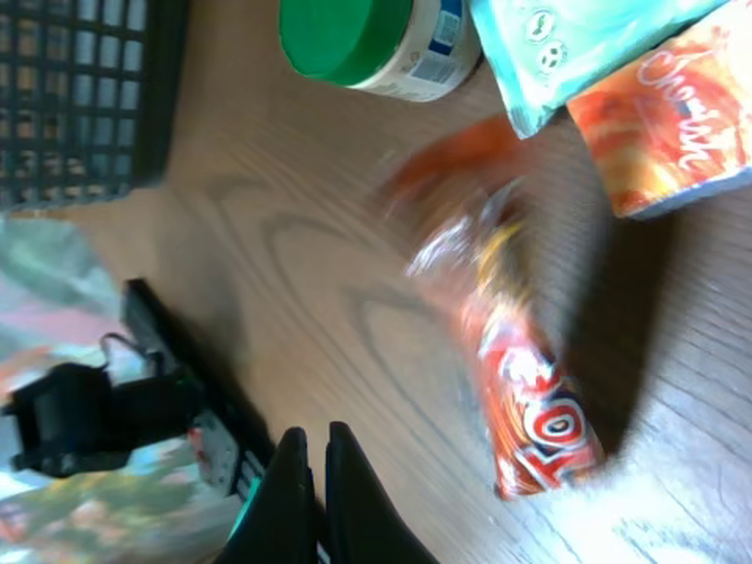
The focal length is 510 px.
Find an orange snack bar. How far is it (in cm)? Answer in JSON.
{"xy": [697, 112], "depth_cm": 16.4}
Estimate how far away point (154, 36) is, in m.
0.471
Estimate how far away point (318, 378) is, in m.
0.377
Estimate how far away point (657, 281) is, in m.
0.203
